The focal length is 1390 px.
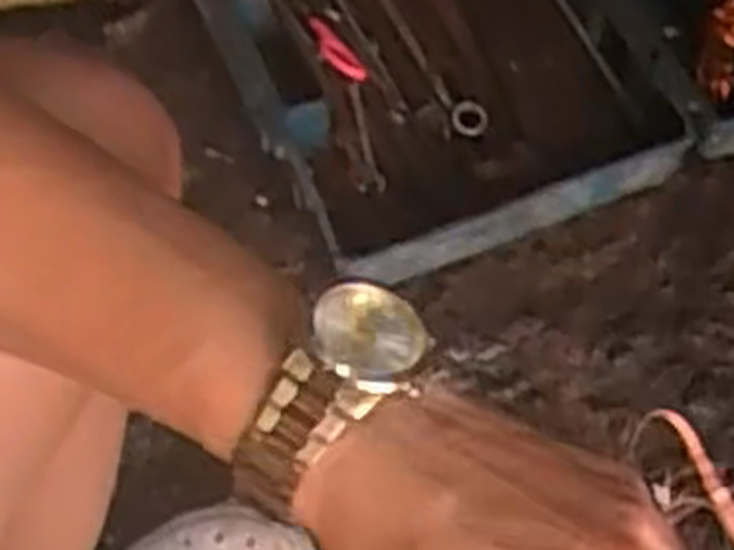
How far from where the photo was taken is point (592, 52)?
105.7cm

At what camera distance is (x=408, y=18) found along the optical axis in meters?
1.152

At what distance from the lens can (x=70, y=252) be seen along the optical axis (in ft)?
1.345

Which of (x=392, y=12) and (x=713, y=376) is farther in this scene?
(x=392, y=12)

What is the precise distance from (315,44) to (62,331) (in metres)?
0.745

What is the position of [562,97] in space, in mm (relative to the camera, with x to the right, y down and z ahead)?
(154, -139, 1076)

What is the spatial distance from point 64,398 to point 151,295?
0.166m

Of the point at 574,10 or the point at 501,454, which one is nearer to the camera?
the point at 501,454

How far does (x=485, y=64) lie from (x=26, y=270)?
0.753 metres

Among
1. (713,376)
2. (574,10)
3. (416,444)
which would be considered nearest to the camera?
(416,444)

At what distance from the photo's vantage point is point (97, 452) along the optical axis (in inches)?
24.20

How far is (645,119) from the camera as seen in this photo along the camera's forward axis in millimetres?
989

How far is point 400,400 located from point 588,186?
24.96 inches

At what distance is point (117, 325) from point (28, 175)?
52 mm

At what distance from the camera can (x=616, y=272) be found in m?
1.023

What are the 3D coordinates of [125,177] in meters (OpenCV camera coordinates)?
(-0.074, -0.030, 0.433)

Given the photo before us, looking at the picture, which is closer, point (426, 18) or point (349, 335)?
point (349, 335)

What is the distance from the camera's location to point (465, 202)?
40.25 inches

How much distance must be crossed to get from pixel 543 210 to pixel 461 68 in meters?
0.173

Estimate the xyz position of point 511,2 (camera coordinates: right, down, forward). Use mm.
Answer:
(118, -222, 1120)

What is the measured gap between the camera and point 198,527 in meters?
0.875

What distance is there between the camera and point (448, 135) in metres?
1.068

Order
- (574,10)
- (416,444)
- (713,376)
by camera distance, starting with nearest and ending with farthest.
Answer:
(416,444)
(713,376)
(574,10)
